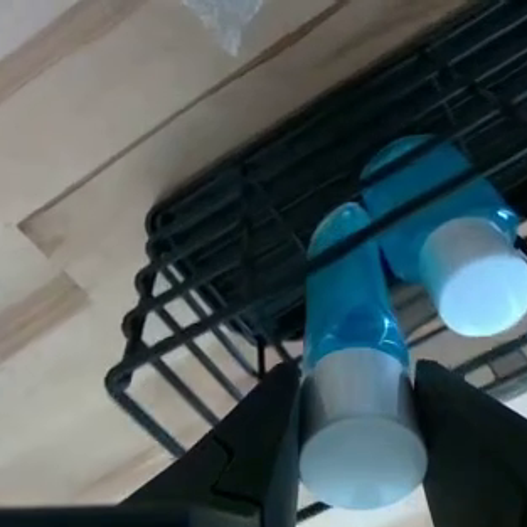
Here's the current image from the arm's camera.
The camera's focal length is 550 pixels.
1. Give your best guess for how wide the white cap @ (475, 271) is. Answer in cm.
2.4
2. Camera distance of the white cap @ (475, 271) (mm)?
100
